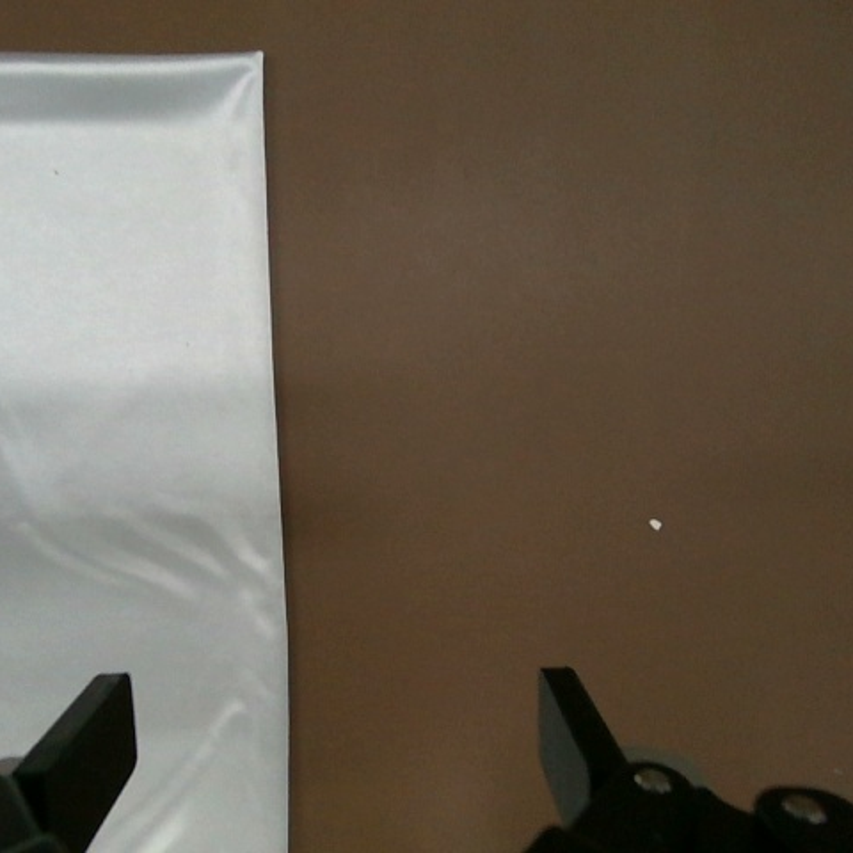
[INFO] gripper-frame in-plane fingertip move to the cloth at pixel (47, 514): 24 centimeters to the left / 5 centimeters down
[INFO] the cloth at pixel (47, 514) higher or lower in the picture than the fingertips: higher
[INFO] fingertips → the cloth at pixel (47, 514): 44 centimeters
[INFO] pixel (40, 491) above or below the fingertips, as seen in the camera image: above
